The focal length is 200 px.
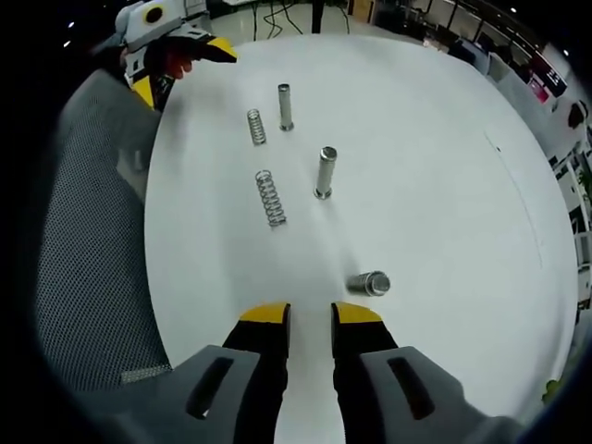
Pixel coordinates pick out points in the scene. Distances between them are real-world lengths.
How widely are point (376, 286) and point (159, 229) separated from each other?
215mm

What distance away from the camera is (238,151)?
8.00 inches

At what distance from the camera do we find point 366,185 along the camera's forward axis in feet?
0.607

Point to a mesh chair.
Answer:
[92, 231]

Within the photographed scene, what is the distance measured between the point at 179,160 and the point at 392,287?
274 mm

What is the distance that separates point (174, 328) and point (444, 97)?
1.842 ft

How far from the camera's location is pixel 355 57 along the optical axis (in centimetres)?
30.1

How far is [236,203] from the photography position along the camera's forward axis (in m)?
0.180

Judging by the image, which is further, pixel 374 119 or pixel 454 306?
pixel 374 119

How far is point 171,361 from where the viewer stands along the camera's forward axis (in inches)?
4.86

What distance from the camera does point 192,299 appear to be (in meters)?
0.148

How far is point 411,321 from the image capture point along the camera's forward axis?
0.138 m

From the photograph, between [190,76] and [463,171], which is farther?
[190,76]

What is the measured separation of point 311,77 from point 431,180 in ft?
0.798

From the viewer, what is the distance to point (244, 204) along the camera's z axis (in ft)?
0.588

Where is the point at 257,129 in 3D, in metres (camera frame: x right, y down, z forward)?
(-0.054, -0.108, 0.211)

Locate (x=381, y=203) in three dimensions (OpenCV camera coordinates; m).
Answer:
(0.075, -0.016, 0.178)
